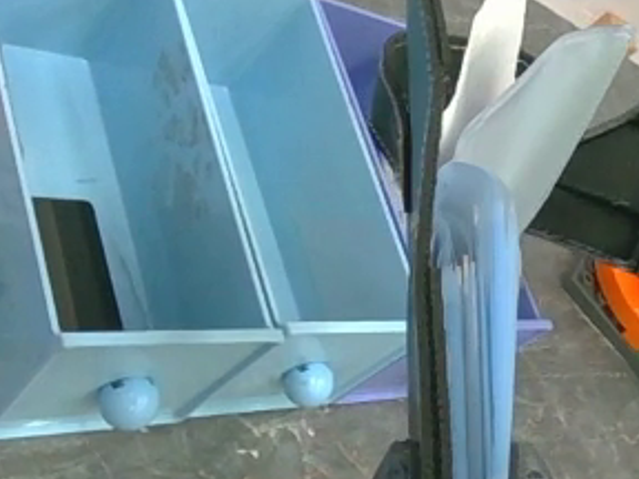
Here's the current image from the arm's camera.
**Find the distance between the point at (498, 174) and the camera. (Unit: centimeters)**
The depth is 14.7 cm.

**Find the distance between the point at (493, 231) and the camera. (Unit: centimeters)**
The depth is 13.0 cm.

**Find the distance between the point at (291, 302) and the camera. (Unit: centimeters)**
The depth is 43.4 cm.

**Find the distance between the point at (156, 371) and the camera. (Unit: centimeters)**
The depth is 31.7 cm.

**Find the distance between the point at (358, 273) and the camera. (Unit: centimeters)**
The depth is 40.3 cm.

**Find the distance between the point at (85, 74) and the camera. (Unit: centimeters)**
The depth is 43.4 cm.

